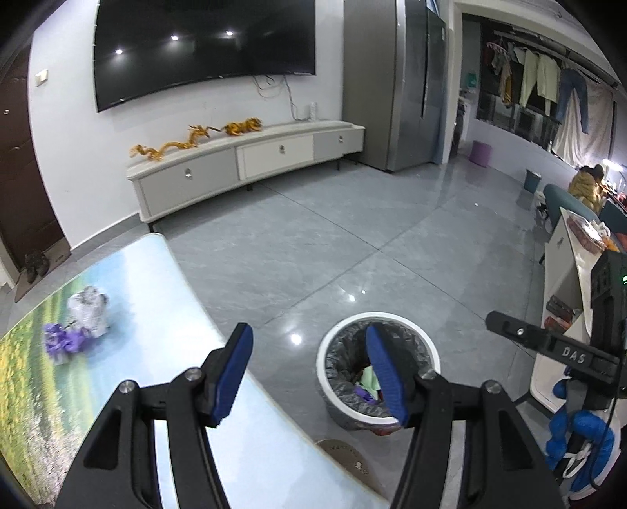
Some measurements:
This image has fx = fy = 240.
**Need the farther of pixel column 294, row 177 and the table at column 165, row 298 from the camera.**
pixel column 294, row 177

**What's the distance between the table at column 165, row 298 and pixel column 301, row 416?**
49.6 cm

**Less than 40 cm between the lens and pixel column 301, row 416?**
no

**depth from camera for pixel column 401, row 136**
171.5 cm

